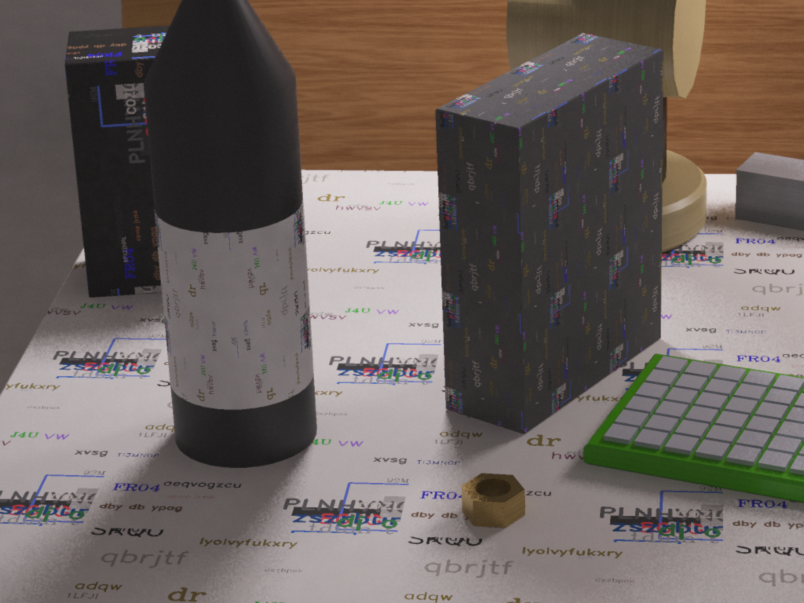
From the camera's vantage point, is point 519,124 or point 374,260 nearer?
point 519,124

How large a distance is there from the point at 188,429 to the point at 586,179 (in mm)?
284

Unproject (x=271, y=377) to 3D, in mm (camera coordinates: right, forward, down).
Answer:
(-78, 1454, 45)

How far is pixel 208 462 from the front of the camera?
1.479 meters

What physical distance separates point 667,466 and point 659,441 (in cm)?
1.9

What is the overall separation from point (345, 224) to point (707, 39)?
0.491 m

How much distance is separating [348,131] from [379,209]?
406mm

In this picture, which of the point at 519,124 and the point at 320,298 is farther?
the point at 320,298

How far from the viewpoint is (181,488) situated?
145.5 cm

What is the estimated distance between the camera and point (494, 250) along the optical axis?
1457 millimetres

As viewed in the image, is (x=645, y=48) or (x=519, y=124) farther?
(x=645, y=48)

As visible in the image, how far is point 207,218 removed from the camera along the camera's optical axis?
4.609 feet

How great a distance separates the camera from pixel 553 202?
1461mm

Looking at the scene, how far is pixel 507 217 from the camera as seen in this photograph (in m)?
1.441

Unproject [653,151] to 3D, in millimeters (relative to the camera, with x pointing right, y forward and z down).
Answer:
(159, 1542, -94)

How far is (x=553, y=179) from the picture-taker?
57.26 inches

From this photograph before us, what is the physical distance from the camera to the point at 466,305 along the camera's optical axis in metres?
1.487
